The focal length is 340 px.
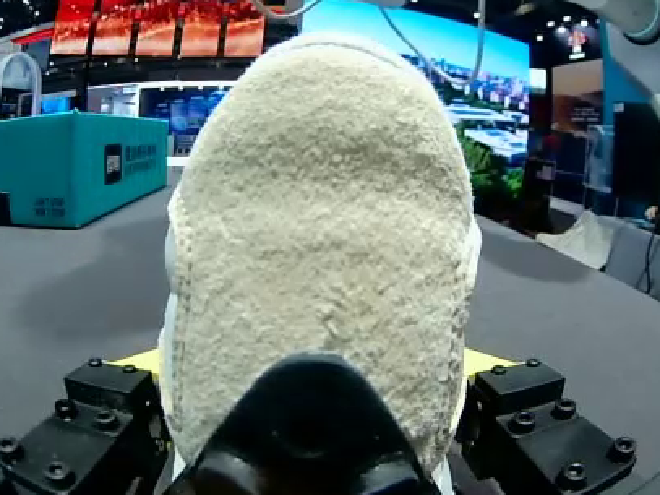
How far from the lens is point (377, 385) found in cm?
6.8

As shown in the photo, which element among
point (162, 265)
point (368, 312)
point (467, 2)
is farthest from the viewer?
point (467, 2)

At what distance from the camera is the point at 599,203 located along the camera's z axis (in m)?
1.80

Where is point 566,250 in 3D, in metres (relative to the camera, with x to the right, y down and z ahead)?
(1.425, 0.047, 1.714)

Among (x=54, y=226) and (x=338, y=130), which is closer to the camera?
(x=338, y=130)

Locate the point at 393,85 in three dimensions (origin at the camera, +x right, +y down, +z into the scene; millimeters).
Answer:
(16, -40, 77)

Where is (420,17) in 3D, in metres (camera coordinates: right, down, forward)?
(0.693, -1.723, 2.097)

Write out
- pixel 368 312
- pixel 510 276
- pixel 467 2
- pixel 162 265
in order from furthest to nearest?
pixel 467 2 → pixel 510 276 → pixel 162 265 → pixel 368 312

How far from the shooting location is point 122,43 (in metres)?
4.10

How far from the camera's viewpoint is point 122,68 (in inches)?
167.32

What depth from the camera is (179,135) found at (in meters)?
5.05

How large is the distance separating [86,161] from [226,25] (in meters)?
5.69

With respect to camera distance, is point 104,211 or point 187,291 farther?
point 104,211

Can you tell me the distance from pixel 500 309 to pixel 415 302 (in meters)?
0.19

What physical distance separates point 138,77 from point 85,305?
5801mm

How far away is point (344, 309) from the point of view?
70 mm

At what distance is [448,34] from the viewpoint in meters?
2.16

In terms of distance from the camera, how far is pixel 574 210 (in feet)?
12.37

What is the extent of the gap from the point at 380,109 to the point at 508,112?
10.031 feet

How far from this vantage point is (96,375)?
0.226 ft

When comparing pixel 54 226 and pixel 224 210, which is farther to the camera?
pixel 54 226

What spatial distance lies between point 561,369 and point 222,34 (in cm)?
597.8

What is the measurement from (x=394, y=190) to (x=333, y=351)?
0.04 m
